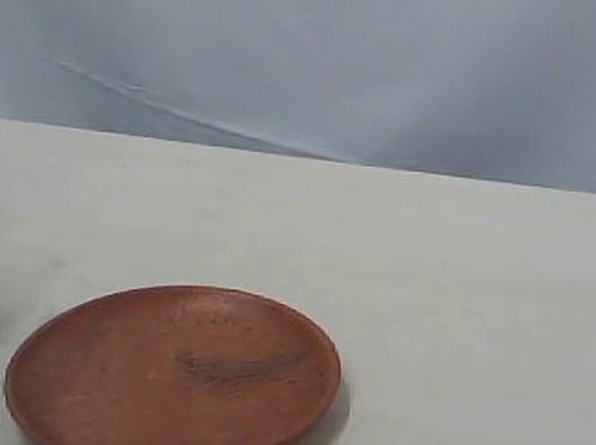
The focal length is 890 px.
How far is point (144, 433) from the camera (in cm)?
39.4
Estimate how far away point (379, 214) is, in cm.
61.9
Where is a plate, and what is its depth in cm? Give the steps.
Location: (171, 382)
Opposite edges: (4, 385), (341, 385)
Size in the image = 341 − 4 = 337 px
True size ≈ 15.2 cm
Depth = focal length × true size ÷ size in the image = 890 × 15.2 ÷ 337 = 40.1 cm
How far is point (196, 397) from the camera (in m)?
0.422
